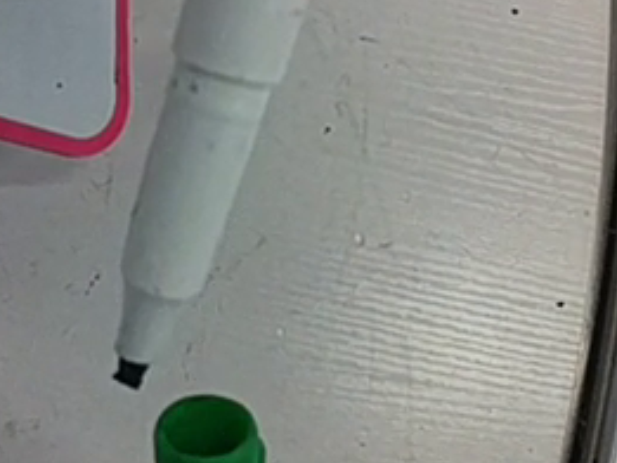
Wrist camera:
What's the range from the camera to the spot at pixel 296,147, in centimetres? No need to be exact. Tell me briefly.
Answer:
Around 30 cm.
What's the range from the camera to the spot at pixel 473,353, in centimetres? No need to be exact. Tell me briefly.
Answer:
Around 29 cm.
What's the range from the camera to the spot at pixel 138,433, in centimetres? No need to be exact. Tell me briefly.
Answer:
Around 27 cm.
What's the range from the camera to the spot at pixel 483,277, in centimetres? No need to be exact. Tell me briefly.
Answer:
Around 30 cm.
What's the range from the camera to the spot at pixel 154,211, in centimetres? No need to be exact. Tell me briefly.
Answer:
Around 7 cm.
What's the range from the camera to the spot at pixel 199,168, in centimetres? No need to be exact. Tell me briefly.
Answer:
Around 7 cm.
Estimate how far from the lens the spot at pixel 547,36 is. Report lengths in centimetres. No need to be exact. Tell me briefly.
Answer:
32 cm.
